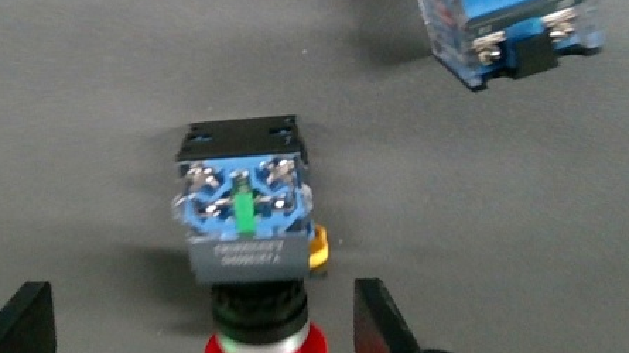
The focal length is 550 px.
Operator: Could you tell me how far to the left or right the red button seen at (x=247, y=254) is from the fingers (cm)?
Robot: right: 1.2 cm
